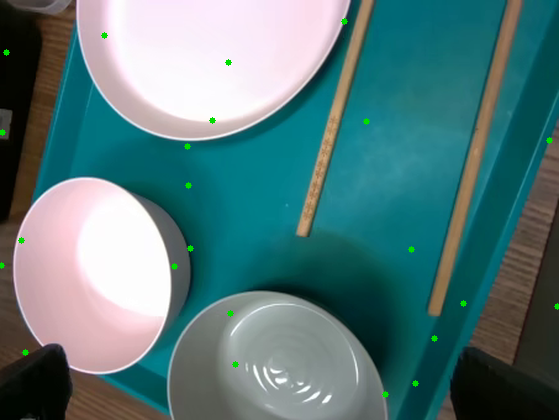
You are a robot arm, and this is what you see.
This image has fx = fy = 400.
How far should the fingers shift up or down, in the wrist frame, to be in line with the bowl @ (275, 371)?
down by 12.0 cm
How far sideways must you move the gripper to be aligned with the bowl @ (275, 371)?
right by 1.0 cm
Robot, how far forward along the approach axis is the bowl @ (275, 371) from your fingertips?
11.9 cm
